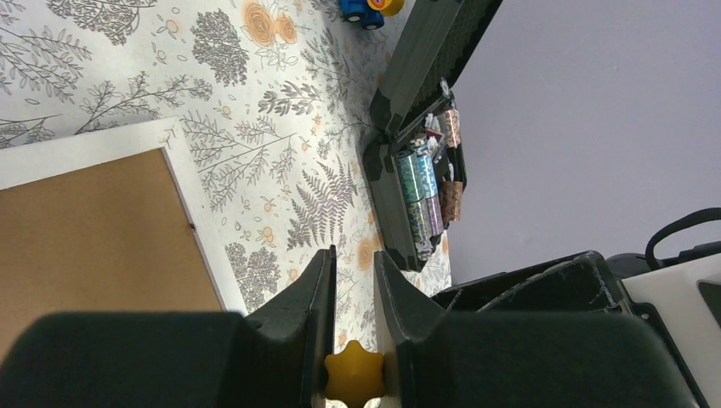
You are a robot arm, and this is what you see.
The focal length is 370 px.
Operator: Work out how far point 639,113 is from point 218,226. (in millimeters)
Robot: 757 mm.
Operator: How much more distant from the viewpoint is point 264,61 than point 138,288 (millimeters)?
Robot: 128 mm.
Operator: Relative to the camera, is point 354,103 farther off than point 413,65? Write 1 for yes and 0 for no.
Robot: 1
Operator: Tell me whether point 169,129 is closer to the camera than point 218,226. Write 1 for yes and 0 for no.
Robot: 1
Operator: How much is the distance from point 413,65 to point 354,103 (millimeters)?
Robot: 112 mm.
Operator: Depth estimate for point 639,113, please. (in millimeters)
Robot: 670 mm.
